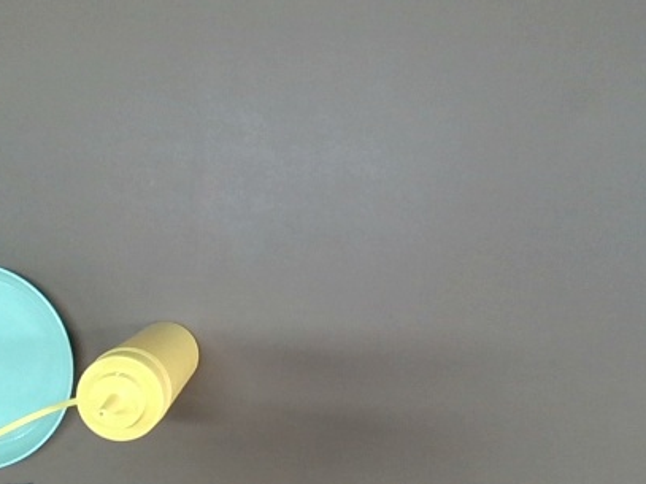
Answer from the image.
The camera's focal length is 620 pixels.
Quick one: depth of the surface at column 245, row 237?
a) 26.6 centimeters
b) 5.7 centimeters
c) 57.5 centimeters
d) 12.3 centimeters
c

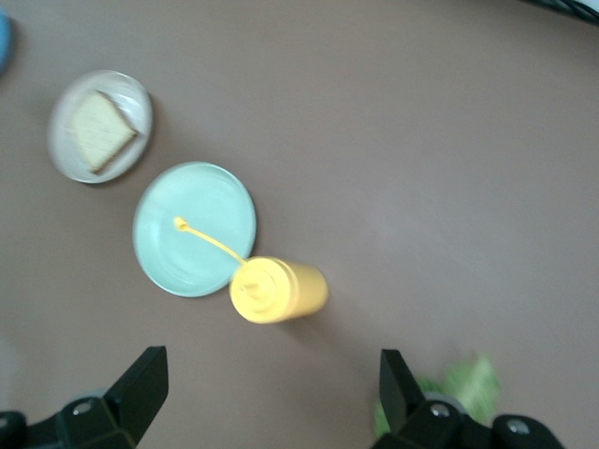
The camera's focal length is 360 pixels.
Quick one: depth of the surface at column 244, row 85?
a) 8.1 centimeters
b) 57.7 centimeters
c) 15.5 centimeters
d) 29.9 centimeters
b

